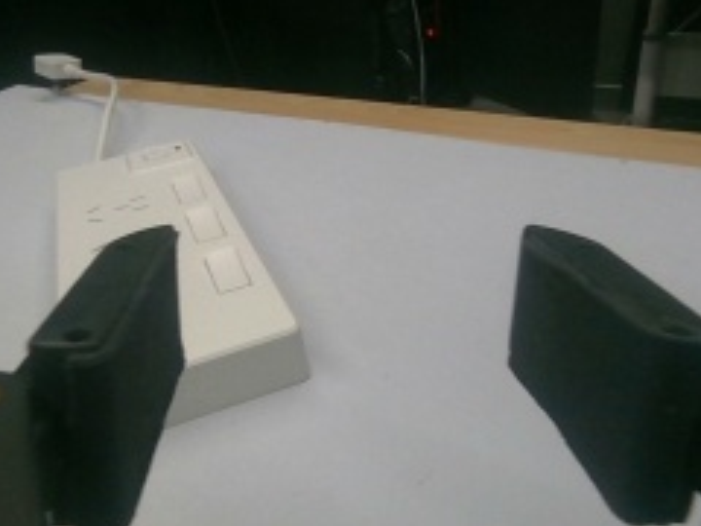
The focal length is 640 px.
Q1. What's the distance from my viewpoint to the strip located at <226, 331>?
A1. 22.8 cm.

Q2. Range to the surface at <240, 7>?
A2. 160.0 cm.

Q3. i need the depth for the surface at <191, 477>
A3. 20.3 cm.

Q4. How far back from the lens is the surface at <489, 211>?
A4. 33.7 cm.

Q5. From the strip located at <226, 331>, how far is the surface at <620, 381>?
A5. 16.7 cm.

